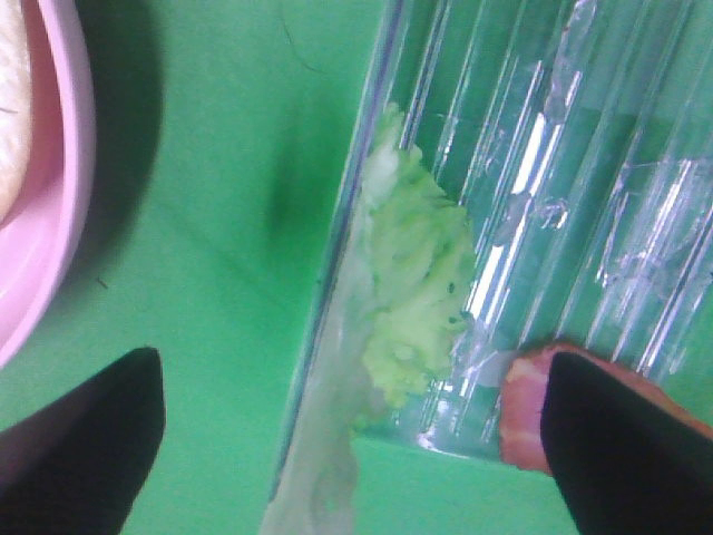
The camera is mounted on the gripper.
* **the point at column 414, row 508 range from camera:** 22 centimetres
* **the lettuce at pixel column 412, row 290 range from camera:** 17 centimetres
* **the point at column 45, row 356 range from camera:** 19 centimetres
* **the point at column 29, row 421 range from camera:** 9 centimetres
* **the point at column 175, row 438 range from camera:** 21 centimetres
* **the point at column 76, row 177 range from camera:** 13 centimetres
